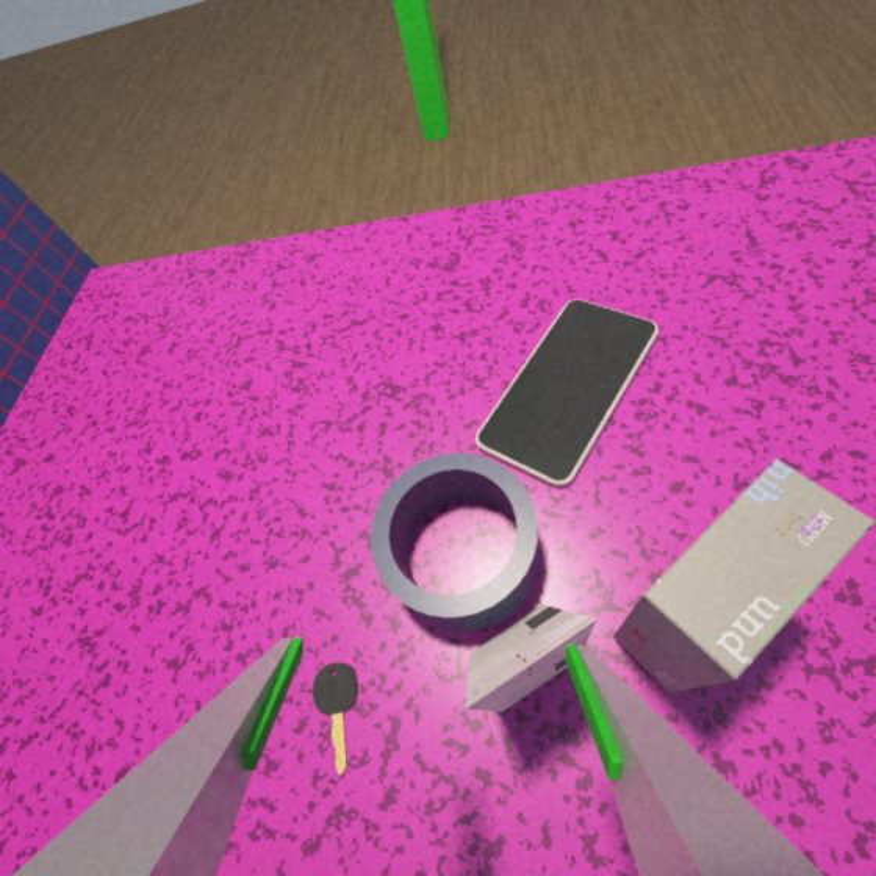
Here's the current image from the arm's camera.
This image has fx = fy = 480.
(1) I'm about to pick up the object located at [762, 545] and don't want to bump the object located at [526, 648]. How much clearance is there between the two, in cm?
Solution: 2.3 cm
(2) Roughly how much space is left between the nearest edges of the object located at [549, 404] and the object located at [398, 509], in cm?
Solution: 2.0 cm
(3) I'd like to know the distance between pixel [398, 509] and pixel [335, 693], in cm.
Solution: 11.7 cm
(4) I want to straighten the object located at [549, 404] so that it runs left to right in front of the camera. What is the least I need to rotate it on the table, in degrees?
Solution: 55°
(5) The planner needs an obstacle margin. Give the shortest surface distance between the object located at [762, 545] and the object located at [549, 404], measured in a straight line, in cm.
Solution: 8.2 cm
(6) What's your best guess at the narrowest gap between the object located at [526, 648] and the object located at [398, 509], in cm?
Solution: 0.5 cm
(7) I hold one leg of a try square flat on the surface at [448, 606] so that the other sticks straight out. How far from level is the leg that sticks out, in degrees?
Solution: 90°
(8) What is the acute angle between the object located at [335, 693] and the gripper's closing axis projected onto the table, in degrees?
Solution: 78°
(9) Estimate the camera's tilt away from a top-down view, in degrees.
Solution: 32°
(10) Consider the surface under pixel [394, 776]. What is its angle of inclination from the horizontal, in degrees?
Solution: 0°
